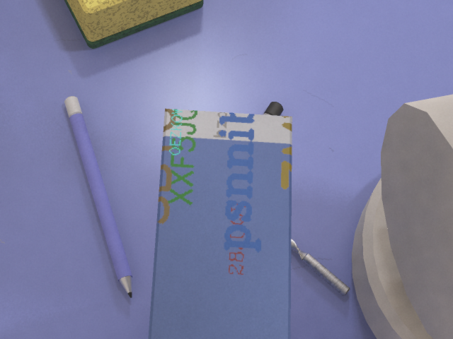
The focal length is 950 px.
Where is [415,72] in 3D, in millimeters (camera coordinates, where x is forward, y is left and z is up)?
(517, -104, 53)

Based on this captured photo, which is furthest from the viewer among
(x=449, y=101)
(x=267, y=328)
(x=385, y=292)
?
(x=385, y=292)

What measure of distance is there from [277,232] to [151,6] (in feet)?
0.835

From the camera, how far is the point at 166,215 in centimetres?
27.3

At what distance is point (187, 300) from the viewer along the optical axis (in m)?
0.263

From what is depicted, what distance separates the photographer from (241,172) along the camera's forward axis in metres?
0.280

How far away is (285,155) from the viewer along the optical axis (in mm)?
284

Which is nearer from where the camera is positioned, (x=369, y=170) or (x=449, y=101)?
(x=449, y=101)

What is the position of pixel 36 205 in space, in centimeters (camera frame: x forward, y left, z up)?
(46.9, 9.4, -1.8)

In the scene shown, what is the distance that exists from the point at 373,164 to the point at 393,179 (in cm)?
8.5

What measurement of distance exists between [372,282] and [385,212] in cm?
3.3

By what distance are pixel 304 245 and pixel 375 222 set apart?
0.045 m

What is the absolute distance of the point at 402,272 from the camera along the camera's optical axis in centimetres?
41.9

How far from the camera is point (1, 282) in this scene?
45.2 cm

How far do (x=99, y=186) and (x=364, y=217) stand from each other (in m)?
0.131

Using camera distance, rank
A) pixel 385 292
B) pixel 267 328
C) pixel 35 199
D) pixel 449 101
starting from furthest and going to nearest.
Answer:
pixel 35 199 > pixel 385 292 > pixel 449 101 > pixel 267 328

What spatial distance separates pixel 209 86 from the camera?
50.5cm

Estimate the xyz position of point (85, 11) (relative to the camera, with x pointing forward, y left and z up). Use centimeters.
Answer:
(47.8, 7.1, 8.0)

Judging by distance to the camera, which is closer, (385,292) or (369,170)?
(385,292)

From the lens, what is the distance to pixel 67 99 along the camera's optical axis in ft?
1.601

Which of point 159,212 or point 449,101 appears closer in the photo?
point 159,212

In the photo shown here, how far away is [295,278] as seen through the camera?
0.462 m

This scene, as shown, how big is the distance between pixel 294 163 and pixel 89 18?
0.422 feet
